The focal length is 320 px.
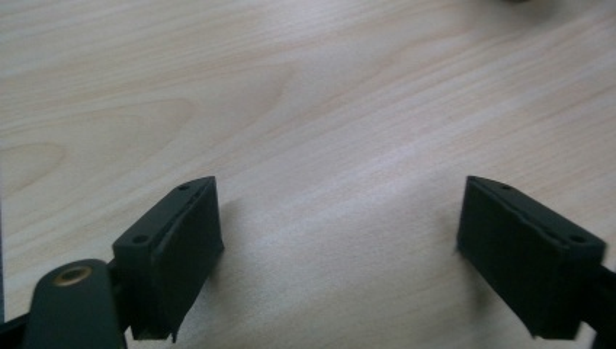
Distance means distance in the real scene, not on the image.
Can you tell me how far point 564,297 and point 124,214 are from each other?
0.403 feet

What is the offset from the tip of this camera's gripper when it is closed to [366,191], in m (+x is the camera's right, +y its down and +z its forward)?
(0.011, -0.002, -0.002)

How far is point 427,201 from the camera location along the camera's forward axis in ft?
0.361

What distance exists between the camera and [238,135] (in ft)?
0.392

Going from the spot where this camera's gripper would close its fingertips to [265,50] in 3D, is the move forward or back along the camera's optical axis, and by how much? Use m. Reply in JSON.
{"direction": "forward", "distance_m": 0.021}

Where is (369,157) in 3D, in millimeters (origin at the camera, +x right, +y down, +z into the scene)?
(23, -6, 116)

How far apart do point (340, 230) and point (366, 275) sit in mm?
17

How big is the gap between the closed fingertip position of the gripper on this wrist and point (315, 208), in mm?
9

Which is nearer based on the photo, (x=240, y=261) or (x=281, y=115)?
(x=240, y=261)

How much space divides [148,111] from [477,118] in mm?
129

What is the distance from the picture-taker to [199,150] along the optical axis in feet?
0.384

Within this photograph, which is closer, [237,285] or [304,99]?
[237,285]

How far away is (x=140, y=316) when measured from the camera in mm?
63

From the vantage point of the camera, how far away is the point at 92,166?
114 mm

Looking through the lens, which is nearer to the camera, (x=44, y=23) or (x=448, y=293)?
(x=448, y=293)

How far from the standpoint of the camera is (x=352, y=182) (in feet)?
0.370

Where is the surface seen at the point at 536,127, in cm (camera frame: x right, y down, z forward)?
(8.8, -1.8, 12.1)

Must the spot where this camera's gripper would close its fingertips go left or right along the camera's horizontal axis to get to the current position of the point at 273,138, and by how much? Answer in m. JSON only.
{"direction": "left", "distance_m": 0.022}

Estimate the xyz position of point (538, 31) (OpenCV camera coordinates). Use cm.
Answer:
(10.3, -6.4, 14.0)

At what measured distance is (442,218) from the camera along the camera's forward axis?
108 millimetres

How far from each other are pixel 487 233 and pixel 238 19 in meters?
0.130

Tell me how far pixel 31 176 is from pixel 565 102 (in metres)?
0.206

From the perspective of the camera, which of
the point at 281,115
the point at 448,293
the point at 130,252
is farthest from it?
the point at 281,115

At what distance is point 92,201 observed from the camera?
4.31 inches

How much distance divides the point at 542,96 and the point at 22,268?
7.81 inches

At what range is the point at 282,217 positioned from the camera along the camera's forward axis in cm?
10.8

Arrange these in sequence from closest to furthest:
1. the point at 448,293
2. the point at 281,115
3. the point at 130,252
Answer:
the point at 130,252, the point at 448,293, the point at 281,115
